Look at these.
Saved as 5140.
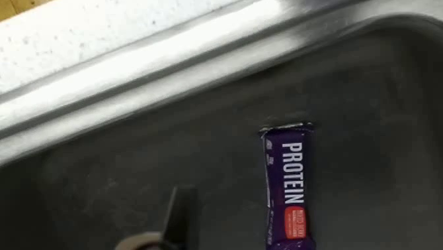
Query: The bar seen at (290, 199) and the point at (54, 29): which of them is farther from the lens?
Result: the bar seen at (290, 199)
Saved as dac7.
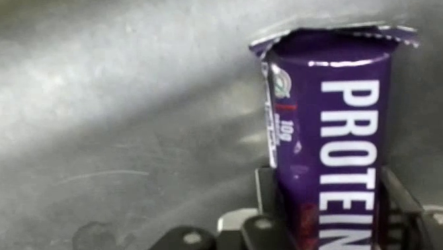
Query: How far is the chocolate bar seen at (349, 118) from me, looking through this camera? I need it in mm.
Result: about 139 mm
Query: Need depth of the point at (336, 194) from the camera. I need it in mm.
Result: about 147 mm
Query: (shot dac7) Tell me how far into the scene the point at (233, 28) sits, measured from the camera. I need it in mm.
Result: about 159 mm
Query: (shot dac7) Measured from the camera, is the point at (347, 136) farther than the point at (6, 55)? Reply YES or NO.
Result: NO
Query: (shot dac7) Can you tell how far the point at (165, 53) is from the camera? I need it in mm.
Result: about 163 mm
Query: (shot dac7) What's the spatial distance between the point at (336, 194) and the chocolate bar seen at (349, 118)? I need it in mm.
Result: about 25 mm
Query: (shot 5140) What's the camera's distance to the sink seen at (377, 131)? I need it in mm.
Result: about 429 mm
